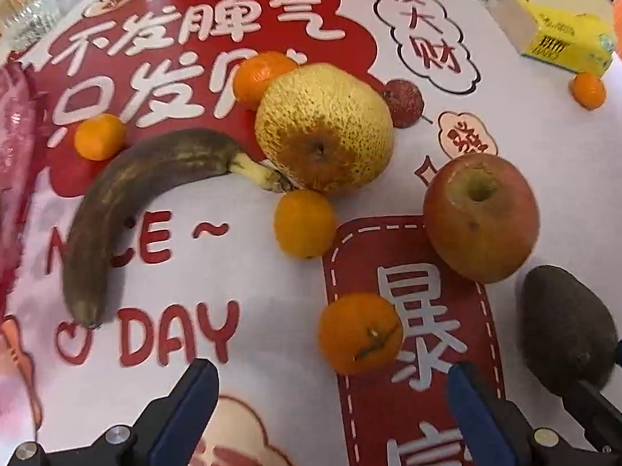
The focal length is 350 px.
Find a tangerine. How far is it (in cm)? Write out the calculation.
Location: (359, 334)
Opposite edges: (317, 341), (401, 324)
Size in the image = √((401 − 317)² + (341 − 324)²) = 86 px
Actual size ≈ 3.9 cm
Depth = focal length × actual size / size in the image = 350 × 3.9 / 86 = 15.9 cm
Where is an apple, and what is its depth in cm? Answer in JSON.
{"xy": [482, 220], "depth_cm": 15.2}
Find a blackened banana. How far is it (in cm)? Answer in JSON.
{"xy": [130, 206], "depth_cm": 17.1}
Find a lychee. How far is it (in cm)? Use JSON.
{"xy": [405, 103], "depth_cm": 20.4}
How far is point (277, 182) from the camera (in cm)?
19.2
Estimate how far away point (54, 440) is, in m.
0.143
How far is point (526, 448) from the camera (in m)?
0.069
